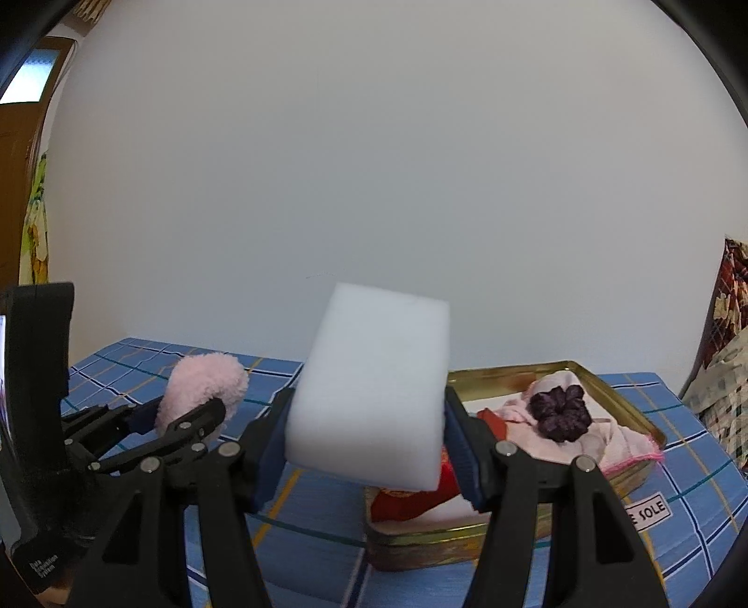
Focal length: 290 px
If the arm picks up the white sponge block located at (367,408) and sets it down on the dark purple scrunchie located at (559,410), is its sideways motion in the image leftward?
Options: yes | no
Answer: no
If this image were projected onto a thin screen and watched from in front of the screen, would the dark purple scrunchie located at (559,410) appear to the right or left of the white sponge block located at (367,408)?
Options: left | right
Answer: right
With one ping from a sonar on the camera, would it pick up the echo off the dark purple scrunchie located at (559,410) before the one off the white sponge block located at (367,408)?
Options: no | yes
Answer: no
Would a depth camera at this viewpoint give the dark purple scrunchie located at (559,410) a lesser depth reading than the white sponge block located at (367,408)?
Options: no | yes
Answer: no
